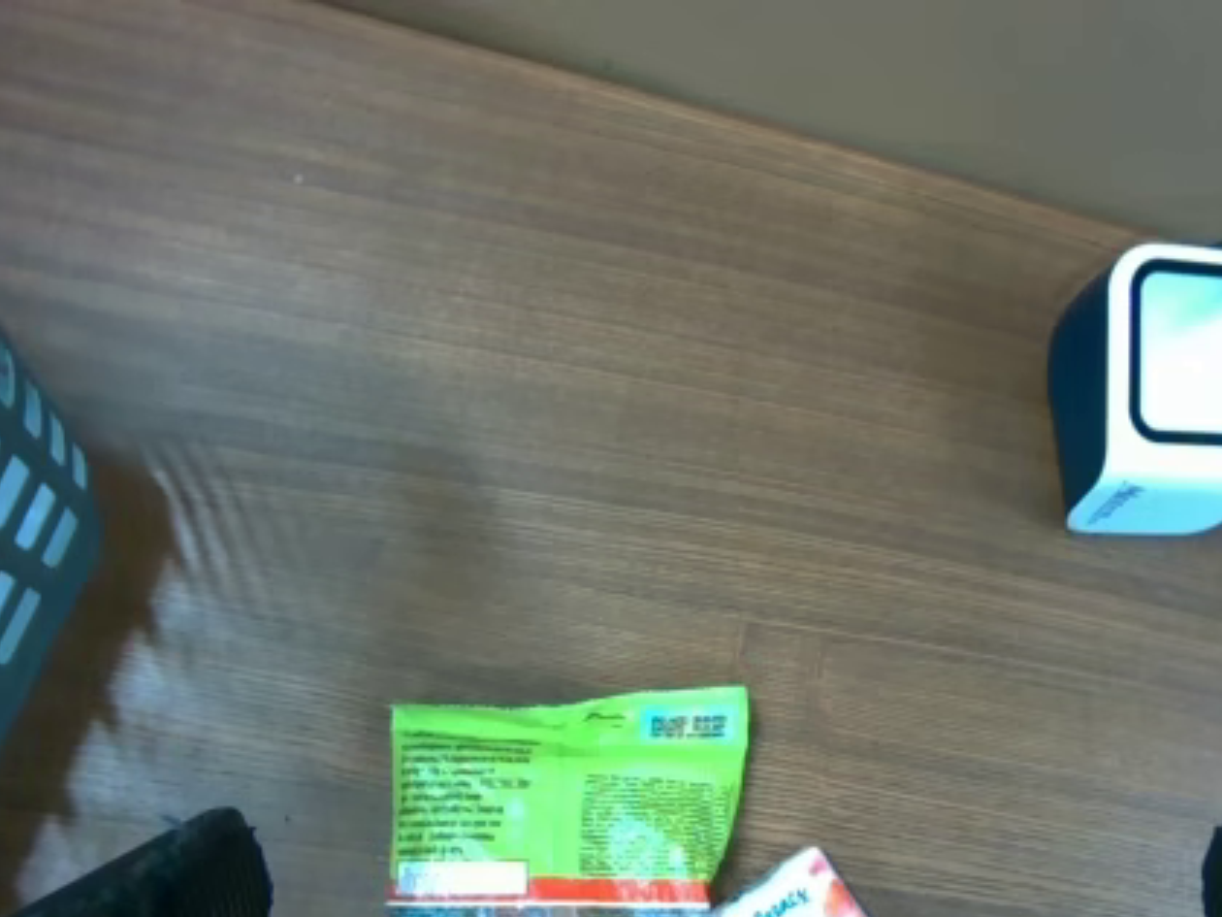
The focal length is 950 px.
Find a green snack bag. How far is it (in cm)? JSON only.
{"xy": [568, 802], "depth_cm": 36.4}
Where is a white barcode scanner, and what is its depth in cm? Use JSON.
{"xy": [1162, 344], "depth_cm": 42.9}
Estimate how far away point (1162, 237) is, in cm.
55.7
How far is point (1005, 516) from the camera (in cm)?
47.4
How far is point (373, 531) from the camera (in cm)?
41.2
